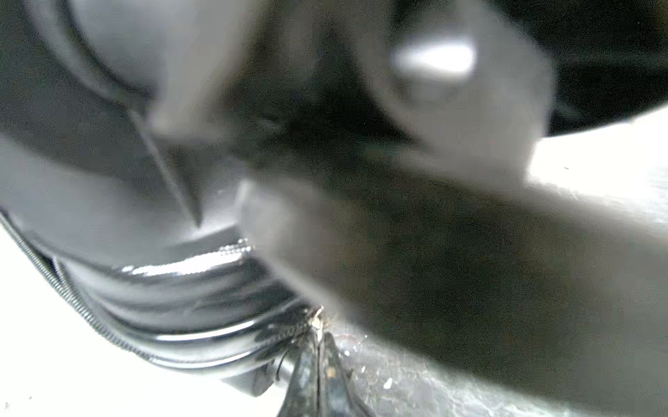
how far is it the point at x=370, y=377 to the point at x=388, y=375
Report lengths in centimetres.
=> 1.2 cm.
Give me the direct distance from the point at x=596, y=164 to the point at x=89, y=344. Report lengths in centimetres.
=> 58.9 cm.
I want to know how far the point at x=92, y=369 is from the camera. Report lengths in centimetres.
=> 16.8 cm.
